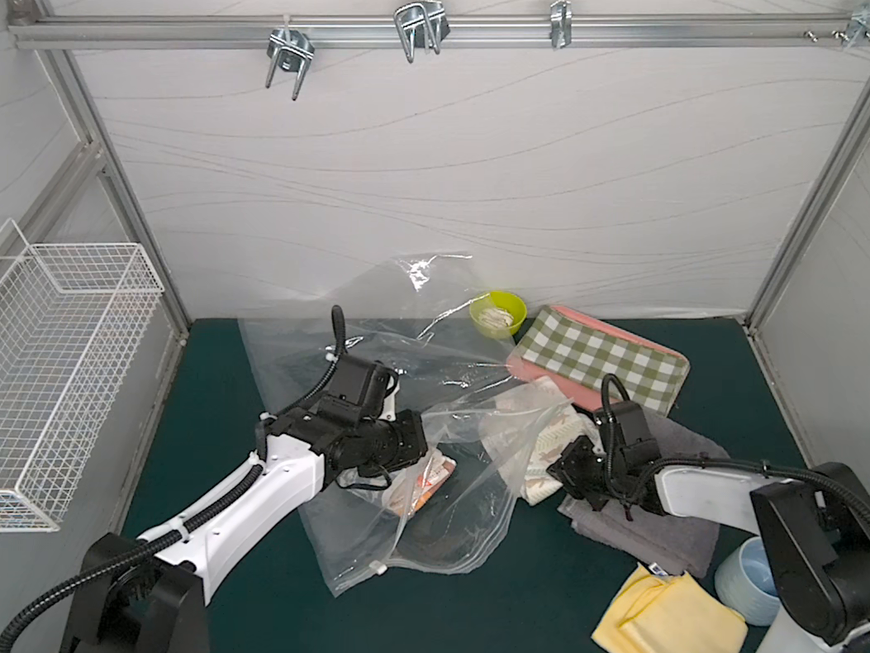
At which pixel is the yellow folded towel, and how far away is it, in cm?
(677, 632), 84.0 cm
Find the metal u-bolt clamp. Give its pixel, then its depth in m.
(288, 48), 0.802 m
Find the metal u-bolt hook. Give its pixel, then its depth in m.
(419, 25), 0.787 m
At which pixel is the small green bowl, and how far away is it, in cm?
(497, 313), 121.2 cm
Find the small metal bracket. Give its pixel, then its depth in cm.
(560, 24), 80.1 cm
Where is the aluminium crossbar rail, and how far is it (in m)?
(28, 31), 0.784 m
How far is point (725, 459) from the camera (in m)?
0.994
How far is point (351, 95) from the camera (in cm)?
89.8
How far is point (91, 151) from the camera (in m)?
0.931
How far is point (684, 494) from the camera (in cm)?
67.3
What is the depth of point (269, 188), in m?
1.044
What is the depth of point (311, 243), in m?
1.121
